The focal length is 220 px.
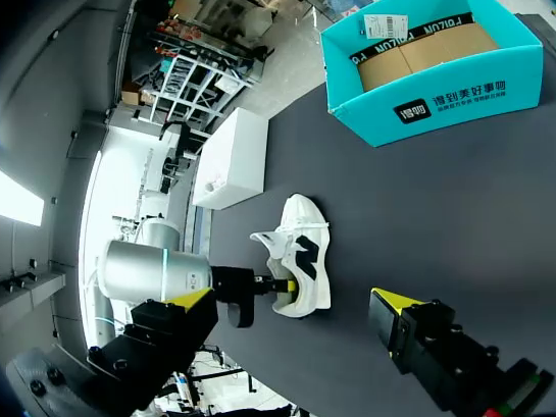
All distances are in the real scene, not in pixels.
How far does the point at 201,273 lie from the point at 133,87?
199.23 inches

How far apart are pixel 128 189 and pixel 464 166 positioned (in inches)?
197.93

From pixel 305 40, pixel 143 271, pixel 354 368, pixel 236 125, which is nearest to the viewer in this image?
pixel 143 271

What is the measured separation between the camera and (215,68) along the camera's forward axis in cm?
273.6

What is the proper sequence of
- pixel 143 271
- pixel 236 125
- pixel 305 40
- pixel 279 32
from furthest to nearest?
pixel 279 32 > pixel 305 40 > pixel 236 125 > pixel 143 271

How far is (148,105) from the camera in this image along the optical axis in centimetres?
412.2

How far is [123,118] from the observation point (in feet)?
12.596

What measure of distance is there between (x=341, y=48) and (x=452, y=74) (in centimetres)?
34.8

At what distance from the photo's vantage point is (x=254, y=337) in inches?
25.15

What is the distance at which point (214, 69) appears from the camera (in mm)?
2739

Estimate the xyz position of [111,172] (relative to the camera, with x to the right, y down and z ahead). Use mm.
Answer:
(-3643, -796, 3589)

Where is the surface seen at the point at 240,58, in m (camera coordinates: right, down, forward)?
(-0.663, -2.451, 2.848)

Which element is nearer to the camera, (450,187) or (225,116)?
(450,187)

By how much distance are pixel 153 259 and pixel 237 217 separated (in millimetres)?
577

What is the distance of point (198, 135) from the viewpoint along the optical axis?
378.4cm

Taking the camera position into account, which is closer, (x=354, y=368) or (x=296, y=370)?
(x=354, y=368)

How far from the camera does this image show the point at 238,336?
2.368 ft

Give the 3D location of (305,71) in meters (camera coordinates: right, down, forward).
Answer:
(0.287, -1.575, 2.088)

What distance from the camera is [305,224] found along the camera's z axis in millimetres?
462

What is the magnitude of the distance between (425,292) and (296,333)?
35.3cm

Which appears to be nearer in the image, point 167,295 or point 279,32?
point 167,295

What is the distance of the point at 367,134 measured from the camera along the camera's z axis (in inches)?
14.58

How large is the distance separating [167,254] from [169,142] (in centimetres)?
377.7
